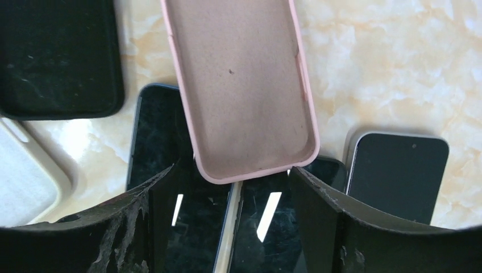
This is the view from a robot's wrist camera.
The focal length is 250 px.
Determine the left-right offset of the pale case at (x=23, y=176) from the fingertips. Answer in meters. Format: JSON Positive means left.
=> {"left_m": 0.141}
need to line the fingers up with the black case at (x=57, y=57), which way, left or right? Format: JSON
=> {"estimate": "left"}
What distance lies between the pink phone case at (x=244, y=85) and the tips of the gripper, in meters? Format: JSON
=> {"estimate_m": 0.058}
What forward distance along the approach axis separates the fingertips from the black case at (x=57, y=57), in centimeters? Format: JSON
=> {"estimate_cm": 5.5}
